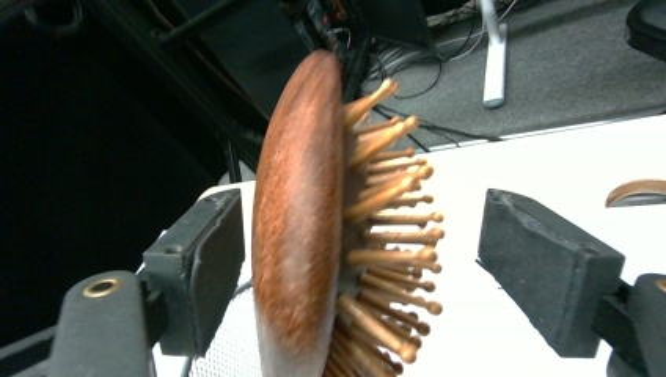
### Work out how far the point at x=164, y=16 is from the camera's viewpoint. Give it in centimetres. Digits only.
117.3

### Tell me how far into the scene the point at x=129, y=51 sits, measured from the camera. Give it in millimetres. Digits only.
1170

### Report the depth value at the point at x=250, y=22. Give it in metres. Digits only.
1.271

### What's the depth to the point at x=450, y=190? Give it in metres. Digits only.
0.318

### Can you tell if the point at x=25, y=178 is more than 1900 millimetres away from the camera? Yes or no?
No

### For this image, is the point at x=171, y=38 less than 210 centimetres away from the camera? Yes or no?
Yes

